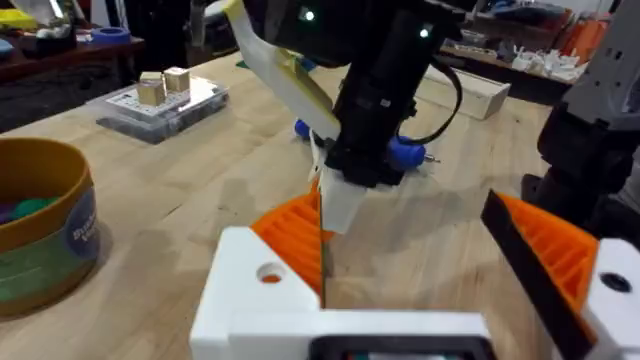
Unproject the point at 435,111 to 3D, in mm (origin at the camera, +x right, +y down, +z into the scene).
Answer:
(245, -149, 754)

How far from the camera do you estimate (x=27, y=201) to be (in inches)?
13.53

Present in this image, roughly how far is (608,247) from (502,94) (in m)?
0.73

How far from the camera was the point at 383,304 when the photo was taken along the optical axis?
344mm

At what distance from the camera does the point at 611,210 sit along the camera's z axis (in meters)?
0.48

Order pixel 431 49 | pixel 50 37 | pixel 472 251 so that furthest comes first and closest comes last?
pixel 50 37 → pixel 472 251 → pixel 431 49

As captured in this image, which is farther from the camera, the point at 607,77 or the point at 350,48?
the point at 607,77

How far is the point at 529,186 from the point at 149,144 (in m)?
0.56

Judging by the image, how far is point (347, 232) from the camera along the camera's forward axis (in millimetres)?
419

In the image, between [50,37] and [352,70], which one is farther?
[50,37]

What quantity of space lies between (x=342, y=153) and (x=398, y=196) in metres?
0.23

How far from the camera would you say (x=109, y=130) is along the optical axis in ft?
1.82

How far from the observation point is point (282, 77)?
0.854ft

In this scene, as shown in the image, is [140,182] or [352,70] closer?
[352,70]

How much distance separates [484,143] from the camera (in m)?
0.64

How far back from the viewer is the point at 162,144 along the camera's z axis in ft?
1.76

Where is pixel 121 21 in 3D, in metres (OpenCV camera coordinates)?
(-0.974, -0.807, 1.812)

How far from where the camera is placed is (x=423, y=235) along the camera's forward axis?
1.409 feet

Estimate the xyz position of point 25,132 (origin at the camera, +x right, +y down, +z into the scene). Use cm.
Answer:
(-42.5, -7.5, 53.0)

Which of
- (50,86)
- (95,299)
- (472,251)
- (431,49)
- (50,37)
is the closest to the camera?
(431,49)

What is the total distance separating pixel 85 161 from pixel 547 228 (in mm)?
334

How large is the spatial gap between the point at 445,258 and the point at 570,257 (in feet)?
0.96

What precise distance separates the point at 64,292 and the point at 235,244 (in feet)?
0.94
